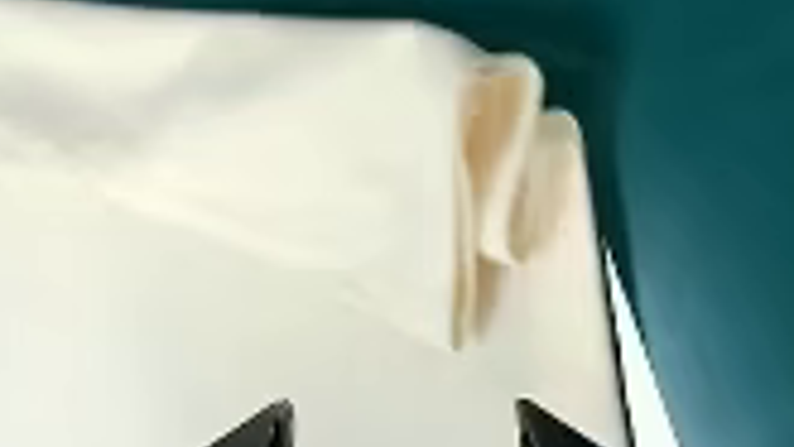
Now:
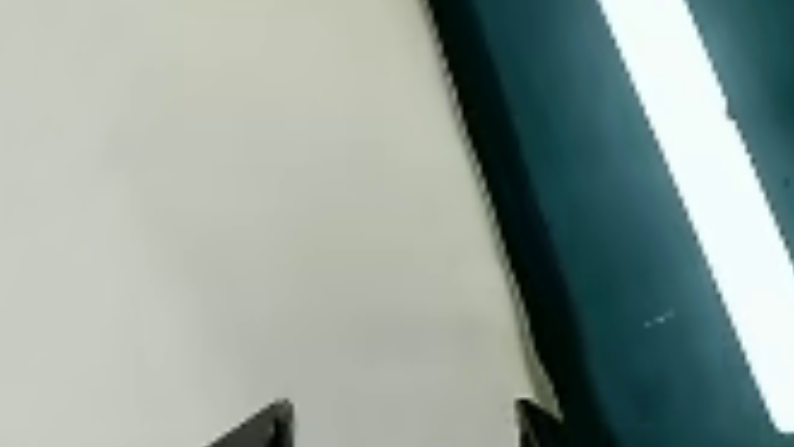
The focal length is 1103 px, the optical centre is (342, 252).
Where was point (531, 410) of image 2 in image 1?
on the gripper
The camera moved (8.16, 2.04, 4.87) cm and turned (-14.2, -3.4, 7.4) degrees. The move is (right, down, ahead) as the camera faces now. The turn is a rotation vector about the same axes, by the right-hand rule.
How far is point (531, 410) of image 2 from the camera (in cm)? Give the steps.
Same point in image 1: it moves with the camera, so can't triangulate
Estimated depth ≈ 19.0 cm
